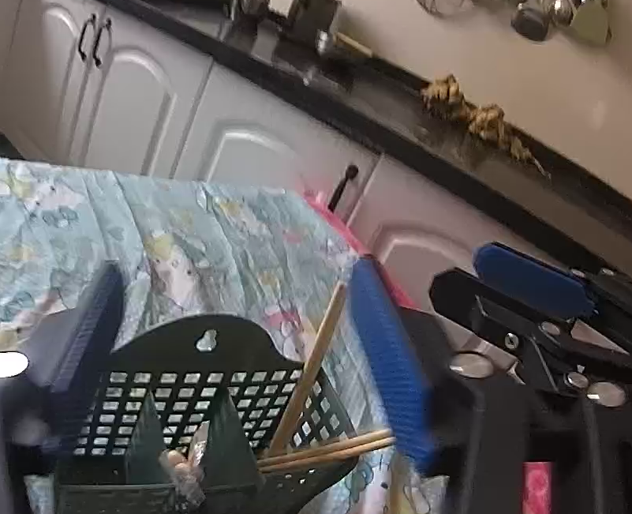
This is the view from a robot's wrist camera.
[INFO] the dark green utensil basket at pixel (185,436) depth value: 305 millimeters
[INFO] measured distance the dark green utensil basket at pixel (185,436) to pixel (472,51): 1175 millimeters
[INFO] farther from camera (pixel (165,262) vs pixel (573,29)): pixel (573,29)
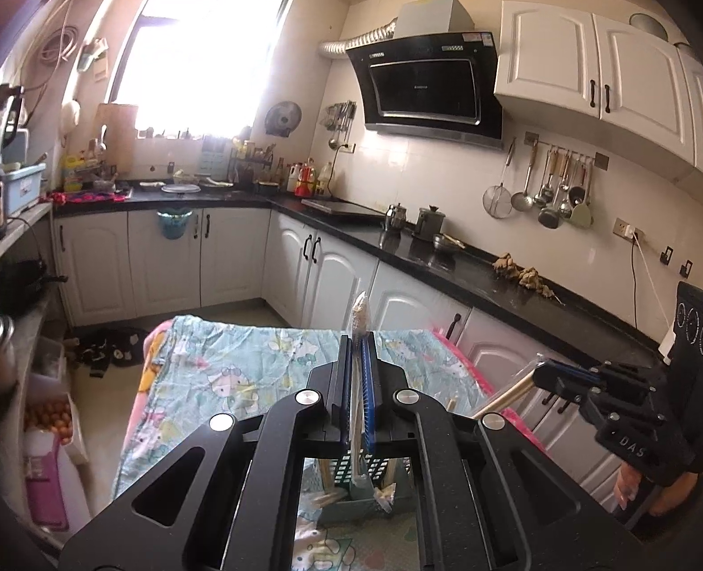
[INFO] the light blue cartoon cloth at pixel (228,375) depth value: 483 millimeters
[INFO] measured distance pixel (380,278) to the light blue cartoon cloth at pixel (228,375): 671 millimeters
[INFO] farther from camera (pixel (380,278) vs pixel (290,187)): pixel (290,187)
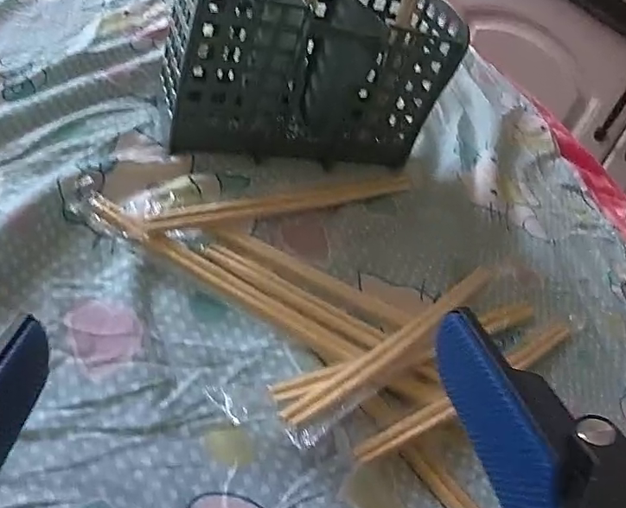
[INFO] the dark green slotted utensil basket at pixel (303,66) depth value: 290 millimeters
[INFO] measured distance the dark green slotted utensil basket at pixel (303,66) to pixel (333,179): 81 millimeters
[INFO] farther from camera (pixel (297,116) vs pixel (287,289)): pixel (297,116)
